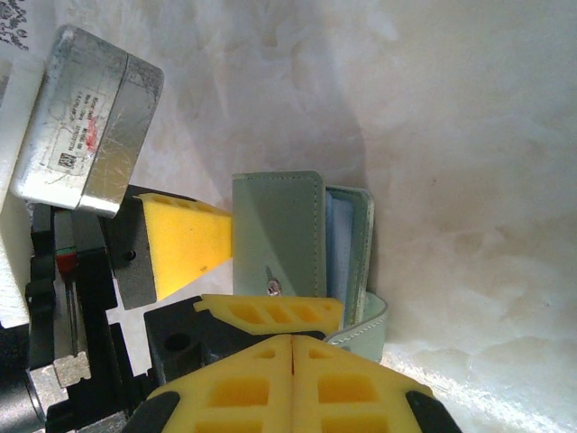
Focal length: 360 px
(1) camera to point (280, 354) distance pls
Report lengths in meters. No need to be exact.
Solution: About 0.08 meters
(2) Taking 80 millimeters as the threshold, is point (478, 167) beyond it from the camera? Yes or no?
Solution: Yes
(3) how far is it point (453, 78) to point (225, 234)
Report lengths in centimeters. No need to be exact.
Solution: About 13 centimeters
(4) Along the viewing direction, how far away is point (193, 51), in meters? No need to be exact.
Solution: About 0.24 meters
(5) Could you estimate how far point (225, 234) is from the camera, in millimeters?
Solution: About 194 millimeters
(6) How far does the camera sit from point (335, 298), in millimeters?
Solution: About 144 millimeters
